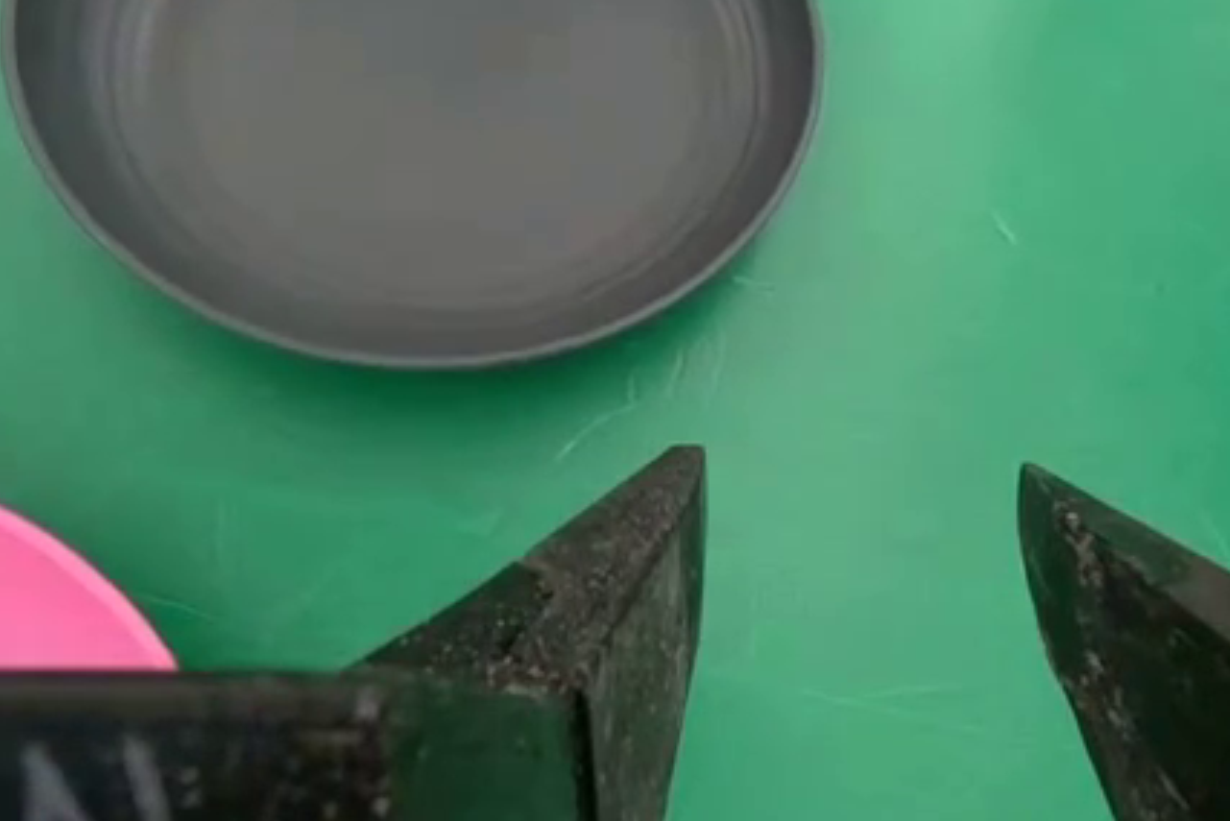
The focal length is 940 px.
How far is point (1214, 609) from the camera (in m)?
0.07
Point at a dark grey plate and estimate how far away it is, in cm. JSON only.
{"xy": [413, 36], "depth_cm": 25.0}
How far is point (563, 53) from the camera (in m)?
0.26
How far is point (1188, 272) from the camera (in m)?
0.28
